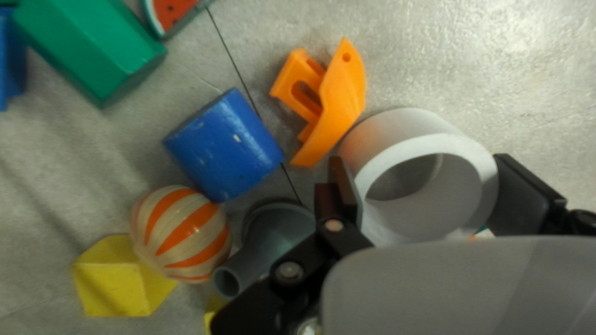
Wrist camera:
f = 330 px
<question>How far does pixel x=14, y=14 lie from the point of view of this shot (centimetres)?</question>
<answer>It's roughly 11.7 cm from the lens.</answer>
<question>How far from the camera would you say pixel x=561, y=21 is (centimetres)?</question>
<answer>15.3 cm.</answer>
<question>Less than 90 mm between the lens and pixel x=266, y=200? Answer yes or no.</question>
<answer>No</answer>
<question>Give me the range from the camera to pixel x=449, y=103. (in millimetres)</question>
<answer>170 mm, roughly.</answer>
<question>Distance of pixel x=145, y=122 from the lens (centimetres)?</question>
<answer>17.2 cm.</answer>
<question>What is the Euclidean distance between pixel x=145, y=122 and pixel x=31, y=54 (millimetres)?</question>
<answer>Approximately 58 mm.</answer>
